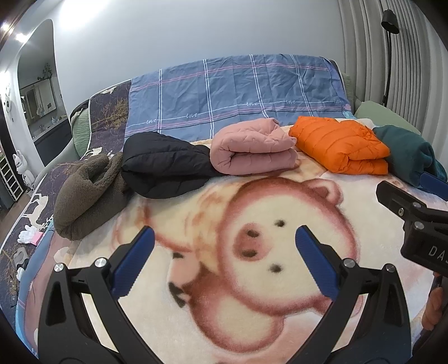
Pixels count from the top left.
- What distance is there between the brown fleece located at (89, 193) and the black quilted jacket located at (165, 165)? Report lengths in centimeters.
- 19.2 cm.
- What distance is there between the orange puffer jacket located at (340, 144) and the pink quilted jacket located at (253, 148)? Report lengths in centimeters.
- 21.2 cm.
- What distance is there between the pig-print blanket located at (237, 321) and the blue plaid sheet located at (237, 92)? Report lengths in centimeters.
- 107.1 cm.
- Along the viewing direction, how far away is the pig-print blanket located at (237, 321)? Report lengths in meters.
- 0.166 m.
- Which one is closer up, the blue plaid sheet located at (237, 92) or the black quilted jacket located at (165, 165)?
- The black quilted jacket.
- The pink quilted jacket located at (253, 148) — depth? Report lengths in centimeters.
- 38.2 cm.
